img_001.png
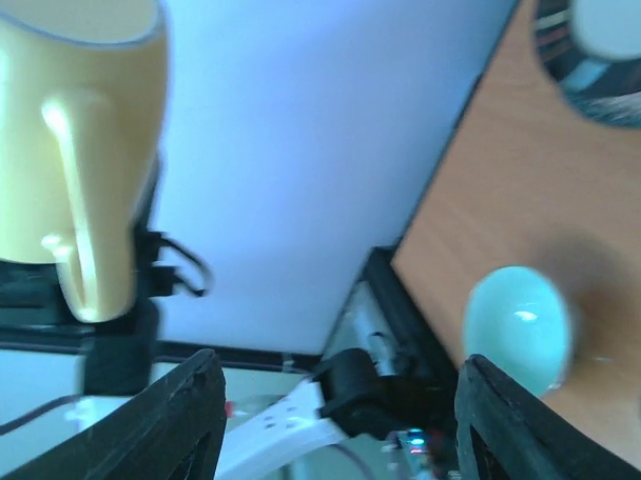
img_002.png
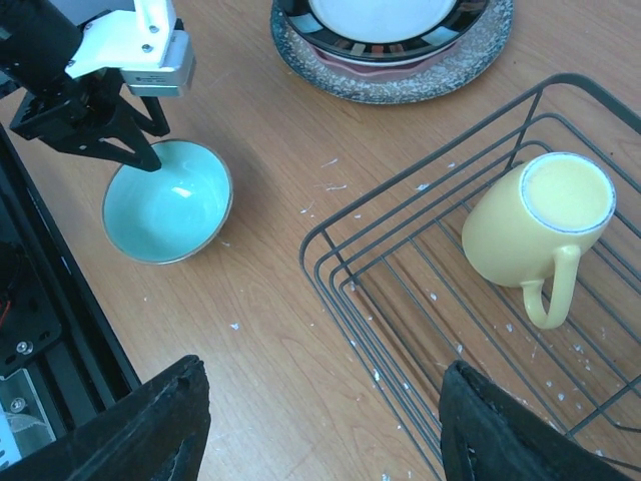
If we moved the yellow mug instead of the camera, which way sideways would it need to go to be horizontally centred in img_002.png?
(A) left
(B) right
(A) left
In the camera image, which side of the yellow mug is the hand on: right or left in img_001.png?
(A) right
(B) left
(A) right
